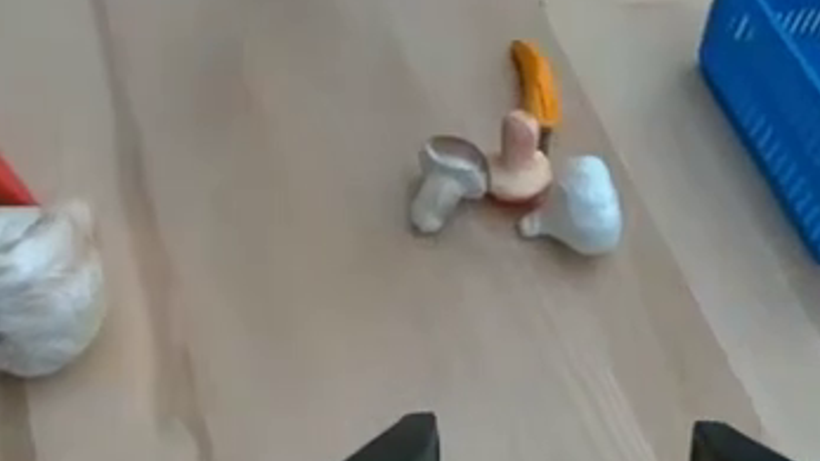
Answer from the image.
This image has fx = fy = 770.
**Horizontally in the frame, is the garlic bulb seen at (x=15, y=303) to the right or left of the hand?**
left

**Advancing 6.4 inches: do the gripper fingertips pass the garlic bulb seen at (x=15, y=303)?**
yes

